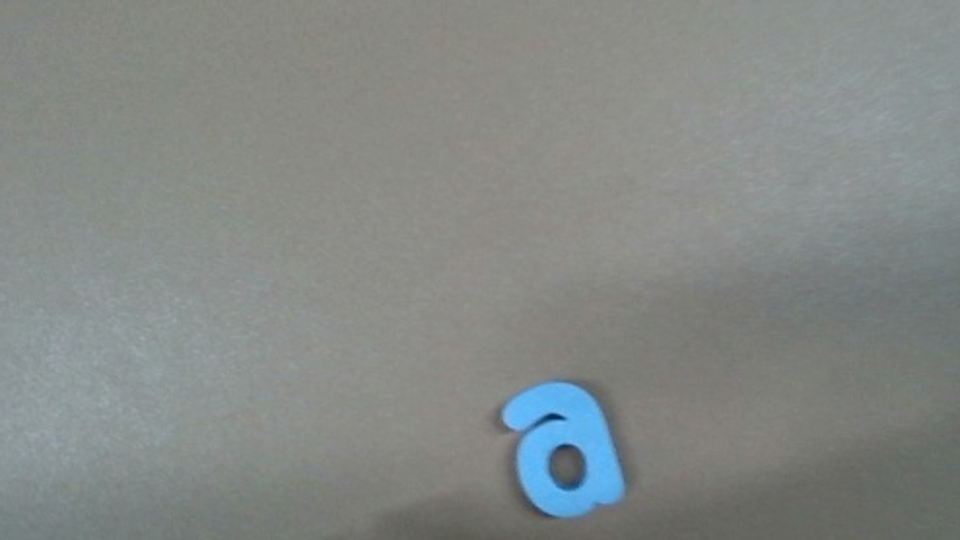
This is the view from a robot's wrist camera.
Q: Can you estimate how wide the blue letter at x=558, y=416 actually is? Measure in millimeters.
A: ~23mm
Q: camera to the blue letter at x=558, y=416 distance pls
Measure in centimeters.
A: ~18.8cm
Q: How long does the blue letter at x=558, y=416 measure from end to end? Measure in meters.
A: ~0.033m
